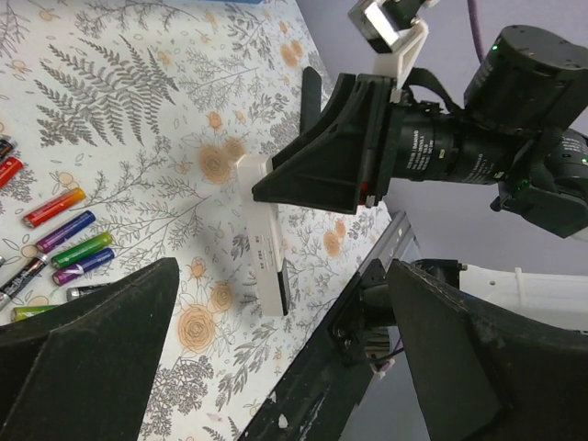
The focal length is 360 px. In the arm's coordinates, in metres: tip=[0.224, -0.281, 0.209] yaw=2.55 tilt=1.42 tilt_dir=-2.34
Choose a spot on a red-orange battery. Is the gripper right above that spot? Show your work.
Red-orange battery: at (68, 199)
Spot straight below the gripper: (88, 323)
Error right in the picture ≈ -0.041 m
Error up in the picture ≈ 0.080 m
Picture right, in the arm's axes = (cos(yaw), sin(yaw)) = (cos(2.55), sin(2.55)) = (-0.830, 0.558)
Picture up, in the arm's axes = (-sin(yaw), cos(yaw)) = (-0.558, -0.830)
Move = error right · picture right + error up · picture up = -0.041 · (-0.830, 0.558) + 0.080 · (-0.558, -0.830) = (-0.011, -0.089) m
New position = tip + move = (0.224, -0.281) + (-0.011, -0.089) = (0.213, -0.370) m
Distance to move = √((-0.011)² + (-0.089)²) = 0.090 m
Lined up (within 0.02 m)? 0.090 ≥ 0.02, so no
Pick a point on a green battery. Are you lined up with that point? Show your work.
Green battery: at (70, 256)
Spot straight below the gripper: (88, 323)
Error right in the picture ≈ -0.028 m
Error up in the picture ≈ 0.039 m
Picture right, in the arm's axes = (cos(yaw), sin(yaw)) = (cos(2.55), sin(2.55)) = (-0.830, 0.558)
Picture up, in the arm's axes = (-sin(yaw), cos(yaw)) = (-0.558, -0.830)
Move = error right · picture right + error up · picture up = -0.028 · (-0.830, 0.558) + 0.039 · (-0.558, -0.830) = (0.001, -0.048) m
New position = tip + move = (0.224, -0.281) + (0.001, -0.048) = (0.225, -0.329) m
Distance to move = √(0.001² + (-0.048)²) = 0.048 m
Lined up (within 0.02 m)? 0.048 ≥ 0.02, so no
